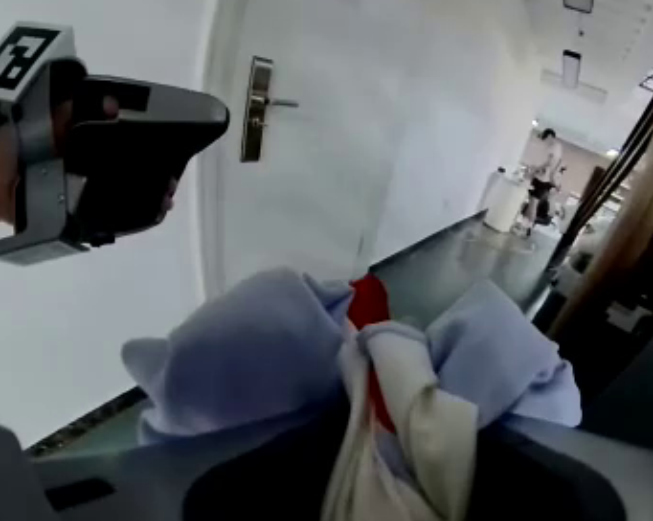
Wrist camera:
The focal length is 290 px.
If I'm looking through this camera, how far away is the spot at pixel [184, 225]?
[A] 94 centimeters
[B] 41 centimeters
[C] 62 centimeters
A
If I'm looking through this camera, how far away is the spot at pixel [445, 240]?
[A] 277 centimeters
[B] 437 centimeters
A
If I'm looking through this camera, how far away is the spot at pixel [521, 257]?
[A] 672 centimeters
[B] 273 centimeters
[C] 1053 centimeters
[D] 428 centimeters
B
If I'm looking through this camera, how far away is the spot at pixel [173, 219]?
[A] 90 centimeters
[B] 26 centimeters
[C] 166 centimeters
[D] 49 centimeters
A
If I'm looking through this camera, how far away is the spot at pixel [424, 102]?
[A] 93 centimeters
[B] 153 centimeters
B
If I'm looking through this camera, how far away is the spot at pixel [496, 104]?
[A] 155 centimeters
[B] 103 centimeters
[C] 234 centimeters
[D] 69 centimeters
C
Now find how far the spot at pixel [424, 102] is from the spot at pixel [473, 121].
[A] 198 centimeters
[B] 95 centimeters
B
